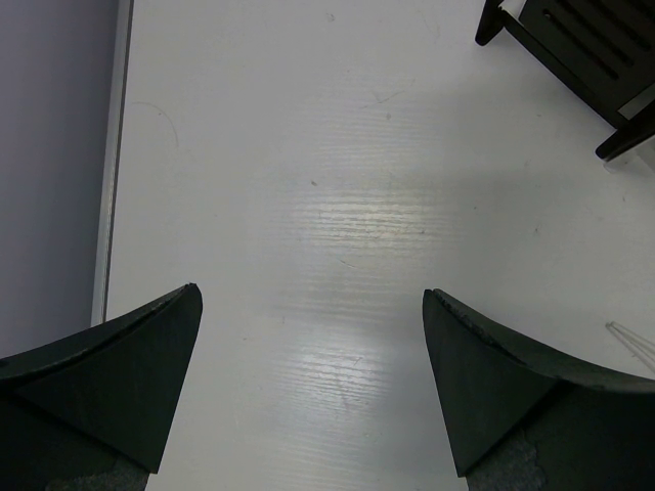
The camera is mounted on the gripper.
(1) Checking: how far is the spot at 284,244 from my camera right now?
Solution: approximately 0.270m
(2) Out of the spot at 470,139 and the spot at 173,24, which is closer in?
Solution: the spot at 470,139
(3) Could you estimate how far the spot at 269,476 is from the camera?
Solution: approximately 0.263m
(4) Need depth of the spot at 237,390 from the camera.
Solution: approximately 0.271m
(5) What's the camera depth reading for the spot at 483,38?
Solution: approximately 0.244m
